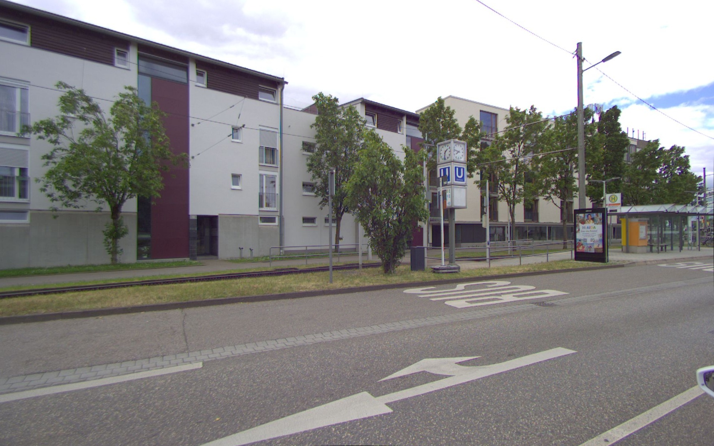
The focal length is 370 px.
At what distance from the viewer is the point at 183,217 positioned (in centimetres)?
2005

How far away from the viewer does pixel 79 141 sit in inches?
620

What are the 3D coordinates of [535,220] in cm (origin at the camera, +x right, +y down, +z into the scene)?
(1821, -50, 3798)

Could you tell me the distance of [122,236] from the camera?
59.7 feet

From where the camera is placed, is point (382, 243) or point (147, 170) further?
point (147, 170)

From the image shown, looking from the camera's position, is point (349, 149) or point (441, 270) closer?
point (441, 270)

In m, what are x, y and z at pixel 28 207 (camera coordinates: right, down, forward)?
(-14.54, -0.77, 16.09)

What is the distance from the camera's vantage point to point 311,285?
8949mm

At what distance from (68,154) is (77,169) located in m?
1.83

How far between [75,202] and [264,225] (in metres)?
9.41

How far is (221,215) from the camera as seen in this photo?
69.6ft

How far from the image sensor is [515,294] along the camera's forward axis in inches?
351

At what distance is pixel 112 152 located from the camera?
14.6m

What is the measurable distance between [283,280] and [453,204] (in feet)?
22.6

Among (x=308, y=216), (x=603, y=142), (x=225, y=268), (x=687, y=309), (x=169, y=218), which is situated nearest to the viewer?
(x=687, y=309)

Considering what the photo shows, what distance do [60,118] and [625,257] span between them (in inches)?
960

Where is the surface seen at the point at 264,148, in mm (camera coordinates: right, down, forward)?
(-6101, -4731, 23478)

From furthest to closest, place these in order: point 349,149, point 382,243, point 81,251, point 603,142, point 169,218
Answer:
point 603,142 → point 349,149 → point 169,218 → point 81,251 → point 382,243

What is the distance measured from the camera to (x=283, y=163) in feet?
80.0

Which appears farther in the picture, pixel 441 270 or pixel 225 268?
pixel 225 268

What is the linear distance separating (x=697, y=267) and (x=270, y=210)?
69.5 feet

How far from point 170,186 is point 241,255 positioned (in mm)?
5136

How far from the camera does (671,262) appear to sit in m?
15.9
